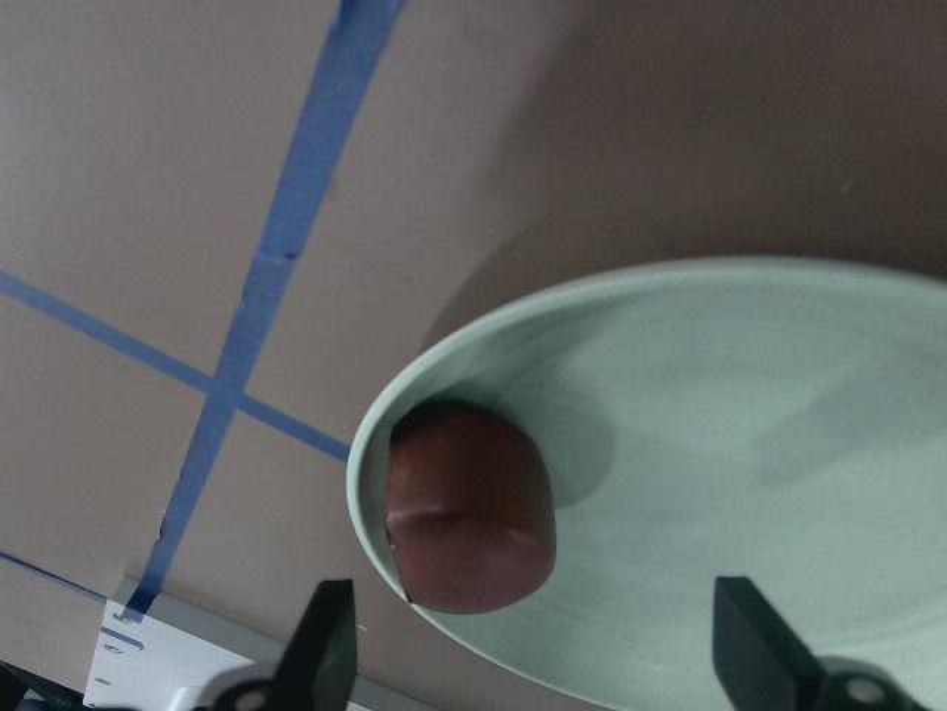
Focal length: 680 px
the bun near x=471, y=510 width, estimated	4 cm
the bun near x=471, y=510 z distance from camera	15 cm
